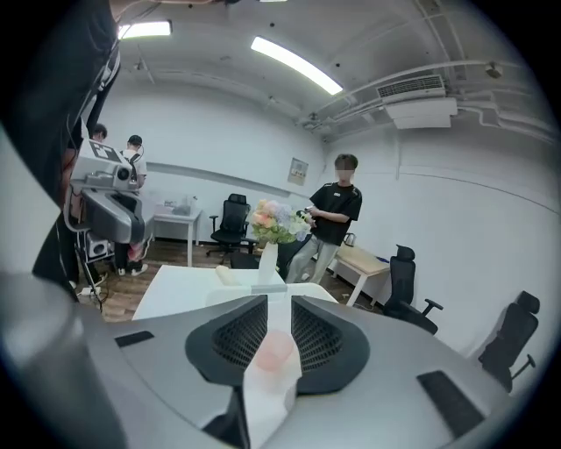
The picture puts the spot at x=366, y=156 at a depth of 2.09 m.
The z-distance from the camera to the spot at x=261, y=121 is 2.19 m.
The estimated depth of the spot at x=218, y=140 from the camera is 2.00 m.
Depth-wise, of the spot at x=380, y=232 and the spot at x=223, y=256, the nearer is the spot at x=380, y=232.
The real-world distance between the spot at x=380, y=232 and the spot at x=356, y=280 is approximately 0.97 m.
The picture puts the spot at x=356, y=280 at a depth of 2.16 m.
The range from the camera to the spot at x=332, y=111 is 2.01 m.
